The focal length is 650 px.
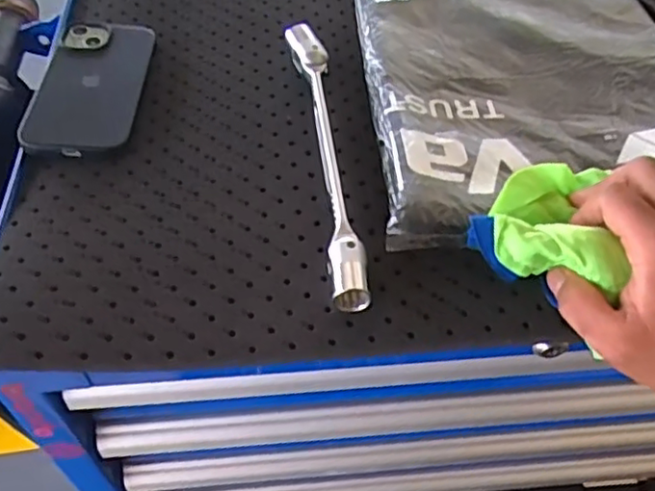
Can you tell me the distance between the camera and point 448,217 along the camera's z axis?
404mm

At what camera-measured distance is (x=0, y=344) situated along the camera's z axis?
13.64 inches

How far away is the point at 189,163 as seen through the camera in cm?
45.4

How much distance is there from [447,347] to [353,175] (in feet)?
0.471

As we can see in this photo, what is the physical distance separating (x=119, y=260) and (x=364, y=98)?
0.223m

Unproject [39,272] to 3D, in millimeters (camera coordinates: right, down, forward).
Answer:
(-170, 16, 382)

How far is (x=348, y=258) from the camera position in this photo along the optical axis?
38.0 centimetres

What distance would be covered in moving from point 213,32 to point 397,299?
0.310 metres

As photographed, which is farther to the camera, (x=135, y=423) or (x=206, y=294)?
(x=135, y=423)

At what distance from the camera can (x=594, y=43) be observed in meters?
0.510

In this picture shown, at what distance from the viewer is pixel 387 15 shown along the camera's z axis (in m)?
0.546

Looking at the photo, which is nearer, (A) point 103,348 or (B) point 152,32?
(A) point 103,348

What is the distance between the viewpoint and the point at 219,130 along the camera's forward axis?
480 millimetres

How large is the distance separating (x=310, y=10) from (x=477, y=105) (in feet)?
0.627

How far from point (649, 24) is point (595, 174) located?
7.31 inches

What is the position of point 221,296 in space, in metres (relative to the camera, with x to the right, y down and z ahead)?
(-0.063, 0.030, 0.384)

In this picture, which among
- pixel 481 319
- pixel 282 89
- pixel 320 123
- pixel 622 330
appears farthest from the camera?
pixel 282 89

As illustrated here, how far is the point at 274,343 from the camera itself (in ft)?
1.202

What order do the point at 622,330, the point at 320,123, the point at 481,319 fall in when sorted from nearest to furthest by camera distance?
the point at 622,330, the point at 481,319, the point at 320,123

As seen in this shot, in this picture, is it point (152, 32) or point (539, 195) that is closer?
point (539, 195)

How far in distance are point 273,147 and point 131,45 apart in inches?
6.42

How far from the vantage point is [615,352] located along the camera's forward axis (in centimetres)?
34.4

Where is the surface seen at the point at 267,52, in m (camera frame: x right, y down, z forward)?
(-0.050, -0.161, 0.539)
